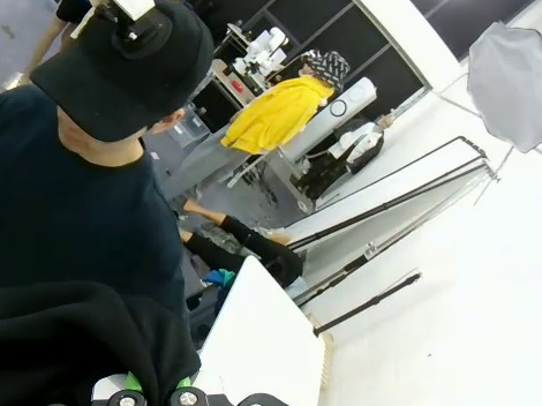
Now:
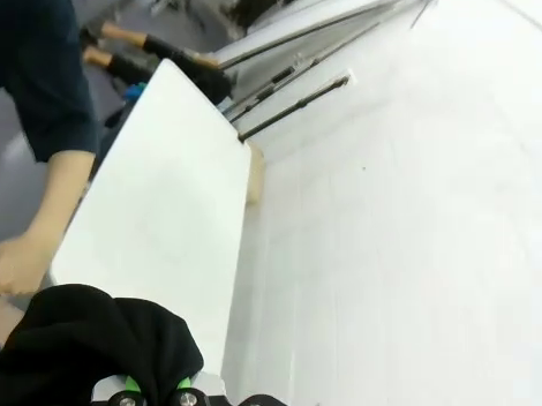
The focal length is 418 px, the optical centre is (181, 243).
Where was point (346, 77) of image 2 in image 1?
[418, 276]
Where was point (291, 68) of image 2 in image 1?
[363, 257]
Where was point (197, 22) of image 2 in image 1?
[270, 195]
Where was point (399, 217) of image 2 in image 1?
[461, 405]
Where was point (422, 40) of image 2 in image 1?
[485, 217]
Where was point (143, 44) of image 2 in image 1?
[221, 223]
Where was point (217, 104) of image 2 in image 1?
[290, 287]
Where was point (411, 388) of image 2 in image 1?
out of view
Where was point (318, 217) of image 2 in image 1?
[384, 405]
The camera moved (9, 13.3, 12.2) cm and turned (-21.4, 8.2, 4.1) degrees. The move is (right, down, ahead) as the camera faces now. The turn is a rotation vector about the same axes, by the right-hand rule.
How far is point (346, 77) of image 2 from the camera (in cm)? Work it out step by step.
Match in image 1: (418, 276)
Lens distortion: too large to triangulate
Depth ≈ 147.9 cm
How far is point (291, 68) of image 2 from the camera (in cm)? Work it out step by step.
Match in image 1: (363, 257)
Lens distortion: too large to triangulate
Depth ≈ 212.2 cm
